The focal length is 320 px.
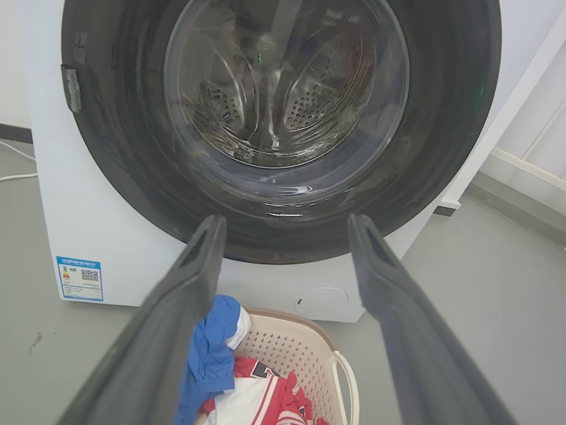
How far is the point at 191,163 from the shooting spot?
17.36 inches

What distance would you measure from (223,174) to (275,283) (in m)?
0.25

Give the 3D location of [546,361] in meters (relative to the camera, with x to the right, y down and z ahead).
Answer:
(0.727, 0.414, 0.826)

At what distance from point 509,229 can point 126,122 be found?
167.5 cm

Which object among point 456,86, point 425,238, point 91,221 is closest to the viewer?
point 456,86

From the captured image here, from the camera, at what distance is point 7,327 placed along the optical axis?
0.56 m

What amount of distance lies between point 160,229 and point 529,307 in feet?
3.84

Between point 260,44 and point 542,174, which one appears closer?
point 260,44

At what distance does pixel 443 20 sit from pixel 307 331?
48.9 centimetres

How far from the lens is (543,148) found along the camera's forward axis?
1.68 m

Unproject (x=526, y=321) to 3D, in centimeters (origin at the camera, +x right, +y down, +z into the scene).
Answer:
(76.1, 34.2, 94.5)

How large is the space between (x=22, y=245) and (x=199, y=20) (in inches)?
26.13

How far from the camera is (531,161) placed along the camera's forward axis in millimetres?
1732

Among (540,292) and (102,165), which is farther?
(540,292)

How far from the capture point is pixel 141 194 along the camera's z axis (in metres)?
0.42

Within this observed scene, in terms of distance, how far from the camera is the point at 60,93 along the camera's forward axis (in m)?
0.37

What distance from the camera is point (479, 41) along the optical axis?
13.01 inches

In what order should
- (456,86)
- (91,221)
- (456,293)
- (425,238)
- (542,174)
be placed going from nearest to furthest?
1. (456,86)
2. (91,221)
3. (456,293)
4. (425,238)
5. (542,174)

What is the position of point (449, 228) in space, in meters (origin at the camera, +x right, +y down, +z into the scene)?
(0.696, 0.068, 1.291)

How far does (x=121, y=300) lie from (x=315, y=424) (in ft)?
1.34

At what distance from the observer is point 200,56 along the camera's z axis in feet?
1.26

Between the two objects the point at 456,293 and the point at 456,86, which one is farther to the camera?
the point at 456,293

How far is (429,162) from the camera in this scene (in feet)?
1.38
